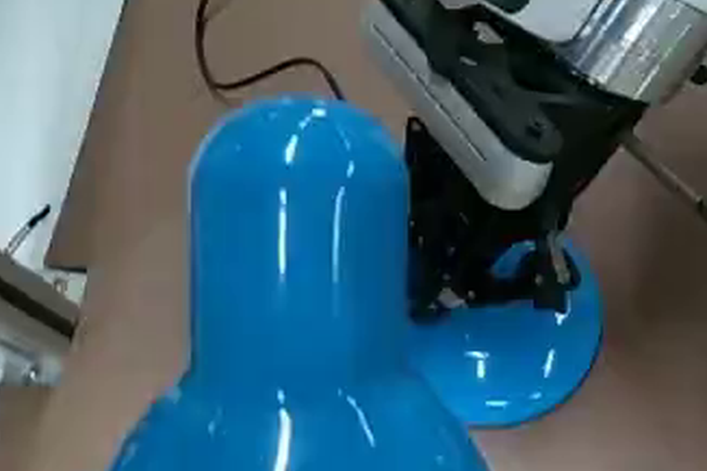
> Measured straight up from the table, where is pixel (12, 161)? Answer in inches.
0.0 inches
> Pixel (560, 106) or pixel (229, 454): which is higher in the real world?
Pixel (229, 454)
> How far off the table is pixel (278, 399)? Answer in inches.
13.2 inches
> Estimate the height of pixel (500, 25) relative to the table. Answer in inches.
8.8 inches
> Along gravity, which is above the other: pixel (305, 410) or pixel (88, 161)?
Pixel (305, 410)
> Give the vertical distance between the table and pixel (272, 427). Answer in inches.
13.2 inches
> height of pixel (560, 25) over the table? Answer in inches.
9.1 inches
